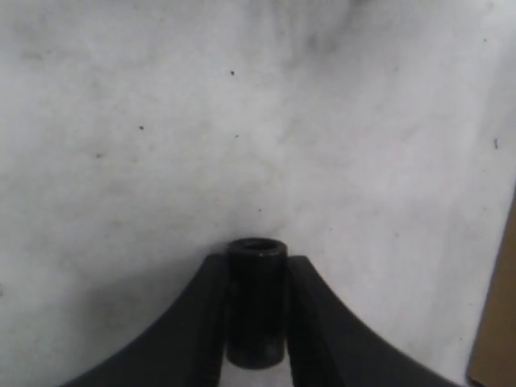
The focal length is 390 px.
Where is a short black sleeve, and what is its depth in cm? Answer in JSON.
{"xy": [255, 303], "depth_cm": 10.5}
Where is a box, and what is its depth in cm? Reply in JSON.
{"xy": [496, 323], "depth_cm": 15.0}
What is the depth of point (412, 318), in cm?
14.5
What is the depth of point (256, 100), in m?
0.119
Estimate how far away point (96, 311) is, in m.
0.109
